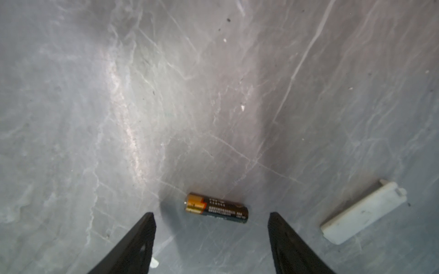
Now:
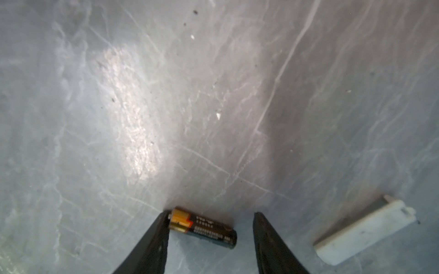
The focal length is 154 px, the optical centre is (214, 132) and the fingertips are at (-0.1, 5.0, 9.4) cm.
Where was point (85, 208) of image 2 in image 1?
[119, 192]
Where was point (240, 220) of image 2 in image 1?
[258, 203]
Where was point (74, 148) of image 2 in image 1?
[115, 135]
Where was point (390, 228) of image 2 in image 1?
[386, 208]
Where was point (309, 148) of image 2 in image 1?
[318, 137]
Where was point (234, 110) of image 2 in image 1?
[256, 103]
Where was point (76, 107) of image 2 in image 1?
[121, 98]
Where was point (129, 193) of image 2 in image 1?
[160, 178]
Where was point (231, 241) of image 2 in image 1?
[244, 216]
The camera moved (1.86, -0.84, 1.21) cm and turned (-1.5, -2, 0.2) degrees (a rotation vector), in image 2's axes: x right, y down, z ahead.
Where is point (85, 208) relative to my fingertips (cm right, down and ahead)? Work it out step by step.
In image 1: (119, 192)
Lens distortion: small
With the camera's turn undone = (119, 192) rotated by (1.5, 2, -0.2) degrees = (127, 187)
Parallax in x = 127 - 85 = 42 px
Pixels from centre = 127 - 214 = -87 px
Depth = (focal length · move right - pixels from centre · move ahead) / parallax = (154 · 1.86 - (-87) · 1.21) / 42 = (286.44 - (-105.27)) / 42 = 391.71 / 42 = 9.3 cm
Right of the camera ≈ -7.8 cm
Down from the camera ≈ 4.3 cm
Offset = (right, down, depth) - fingertips = (-7.8, 4.3, 9.3) - (-0.1, 5.0, 9.4) = (-7.7, -0.7, -0.1) cm
Would closing now pinch that exact spot? no
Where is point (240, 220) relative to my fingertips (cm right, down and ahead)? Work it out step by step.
In image 1: (258, 203)
Lens distortion: small
With the camera's turn undone = (258, 203) rotated by (1.5, 2, -0.2) degrees = (264, 199)
Parallax in x = 264 - 240 = 24 px
Pixels from centre = 264 - 214 = 50 px
Depth = (focal length · move right - pixels from centre · move ahead) / parallax = (154 · 1.86 - 50 · 1.21) / 24 = (286.44 - 60.5) / 24 = 225.94 / 24 = 9.4 cm
Right of the camera ≈ 1.6 cm
Down from the camera ≈ 5.1 cm
Offset = (right, down, depth) - fingertips = (1.6, 5.1, 9.4) - (-0.1, 5.0, 9.4) = (1.7, 0.1, 0.0) cm
Would closing now pinch that exact spot? yes
